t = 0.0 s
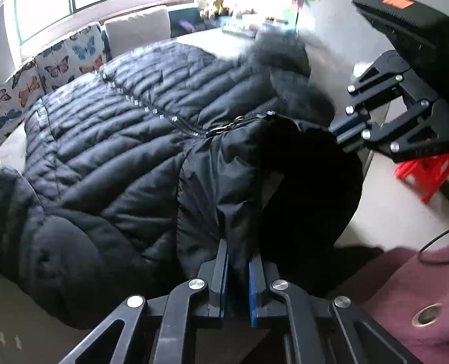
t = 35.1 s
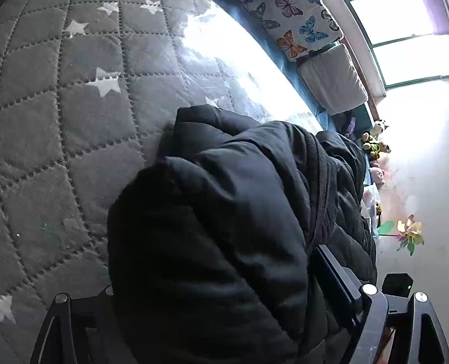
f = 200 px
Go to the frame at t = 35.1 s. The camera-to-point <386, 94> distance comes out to 221.8 cm.
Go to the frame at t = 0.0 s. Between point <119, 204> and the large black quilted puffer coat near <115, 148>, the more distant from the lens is the large black quilted puffer coat near <115, 148>.
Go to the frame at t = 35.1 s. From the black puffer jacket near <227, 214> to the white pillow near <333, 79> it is 207.9 cm.
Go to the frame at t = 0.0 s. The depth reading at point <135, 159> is 17.1 cm.
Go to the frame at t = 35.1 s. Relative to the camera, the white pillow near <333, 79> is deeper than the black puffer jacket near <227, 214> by 148.8 cm.
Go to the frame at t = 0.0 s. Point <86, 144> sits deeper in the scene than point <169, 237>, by 4.6 cm.
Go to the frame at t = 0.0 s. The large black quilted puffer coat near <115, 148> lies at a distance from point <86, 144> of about 5.6 cm.
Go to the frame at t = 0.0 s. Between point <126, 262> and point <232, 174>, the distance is 10.9 cm.
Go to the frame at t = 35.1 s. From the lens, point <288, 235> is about 9.0 cm away.
